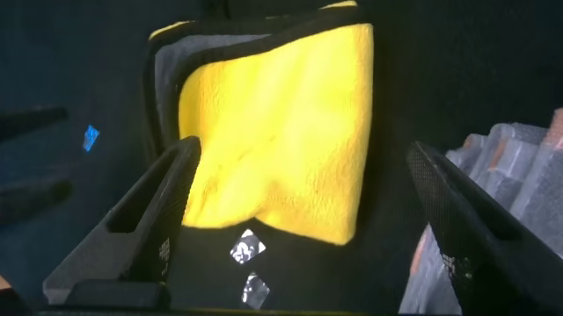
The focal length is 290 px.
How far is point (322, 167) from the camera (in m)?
0.174
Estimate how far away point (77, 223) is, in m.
0.297
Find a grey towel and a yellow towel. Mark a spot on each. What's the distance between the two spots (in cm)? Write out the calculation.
Grey towel: pixel (519, 162), depth: about 15.2 cm
Yellow towel: pixel (281, 132), depth: about 18.5 cm
Gap across the image: about 12.9 cm
Depth gap = 18.5 - 15.2 = 3.3 cm
Total distance = sqrt(gap across the image^2 + depth gap^2) = sqrt(12.9^2 + 3.3^2) = 13.3 cm
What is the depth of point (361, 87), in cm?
17.0
